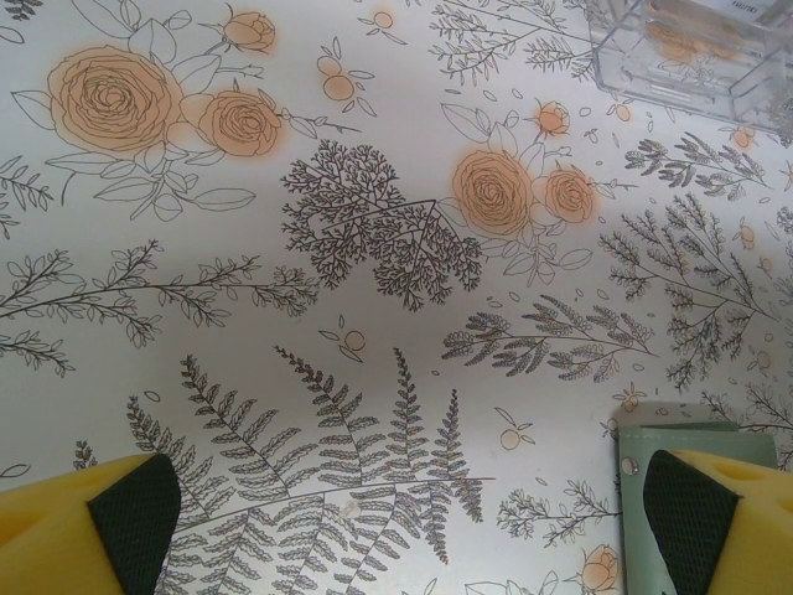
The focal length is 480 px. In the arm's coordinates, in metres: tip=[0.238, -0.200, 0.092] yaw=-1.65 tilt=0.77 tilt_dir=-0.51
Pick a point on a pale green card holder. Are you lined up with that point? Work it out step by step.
Pale green card holder: pixel (720, 439)
Spot straight below the gripper: (321, 449)
Error right in the picture ~ 0.165 m
Error up in the picture ~ -0.001 m
Picture right, in the arm's axes = (cos(yaw), sin(yaw)) = (cos(-1.65), sin(-1.65)) = (-0.079, -0.997)
Picture up, in the arm's axes = (-sin(yaw), cos(yaw)) = (0.997, -0.079)
Move = error right * picture right + error up * picture up = 0.165 * (-0.079, -0.997) + (-0.001) * (0.997, -0.079) = (-0.014, -0.164) m
Goal = tip + move = (0.238, -0.200) + (-0.014, -0.164) = (0.224, -0.364) m
Length of the move = sqrt((-0.014)**2 + (-0.164)**2) = 0.165 m
Lined up (within 0.02 m)? 0.165 >= 0.02, so no
